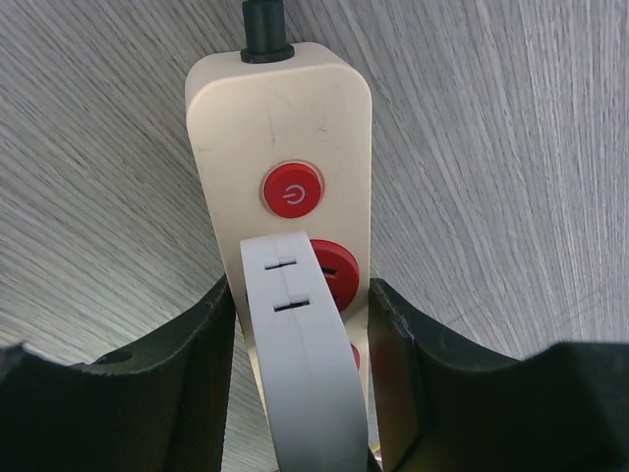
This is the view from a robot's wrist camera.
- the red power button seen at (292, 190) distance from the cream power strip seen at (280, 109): 2 cm.
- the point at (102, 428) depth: 5 cm.
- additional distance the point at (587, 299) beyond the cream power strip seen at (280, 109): 15 cm.
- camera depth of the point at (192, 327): 9 cm.
